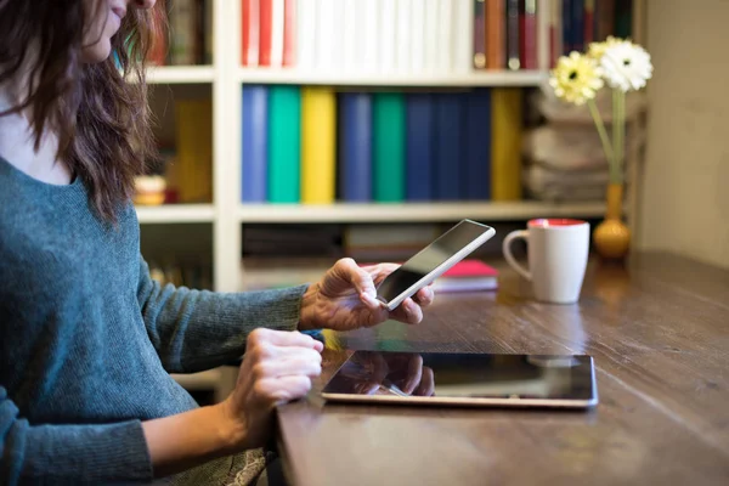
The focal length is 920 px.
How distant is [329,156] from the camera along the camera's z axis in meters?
2.09

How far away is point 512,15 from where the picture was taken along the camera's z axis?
6.78 ft

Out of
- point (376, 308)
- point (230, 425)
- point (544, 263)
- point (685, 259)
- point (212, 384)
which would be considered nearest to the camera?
point (230, 425)

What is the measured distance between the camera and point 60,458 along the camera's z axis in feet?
2.53

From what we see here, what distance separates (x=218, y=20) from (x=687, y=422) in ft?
4.90

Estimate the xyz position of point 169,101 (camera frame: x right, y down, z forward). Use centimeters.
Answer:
(-48, -35, 226)

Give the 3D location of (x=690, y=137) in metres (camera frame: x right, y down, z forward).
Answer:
(0.68, -0.22, 1.92)

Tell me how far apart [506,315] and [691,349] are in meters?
0.30

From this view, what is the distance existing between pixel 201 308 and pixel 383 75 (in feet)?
3.25

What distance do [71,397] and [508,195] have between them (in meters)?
1.44

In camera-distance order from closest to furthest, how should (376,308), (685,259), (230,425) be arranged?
(230,425), (376,308), (685,259)

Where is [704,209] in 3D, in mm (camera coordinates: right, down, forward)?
(698, -69, 1884)

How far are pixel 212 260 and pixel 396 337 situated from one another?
52.6 inches

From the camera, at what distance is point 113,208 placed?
3.31 feet

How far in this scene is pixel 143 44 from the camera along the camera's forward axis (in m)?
1.17

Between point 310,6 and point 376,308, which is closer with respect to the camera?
point 376,308

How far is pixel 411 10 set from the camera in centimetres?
204

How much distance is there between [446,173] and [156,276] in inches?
29.0

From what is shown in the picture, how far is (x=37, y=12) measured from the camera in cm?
88

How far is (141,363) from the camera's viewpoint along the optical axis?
97cm

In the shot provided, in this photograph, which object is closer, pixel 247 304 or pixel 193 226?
pixel 247 304

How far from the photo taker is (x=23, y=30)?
0.88 meters

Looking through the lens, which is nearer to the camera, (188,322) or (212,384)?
(188,322)
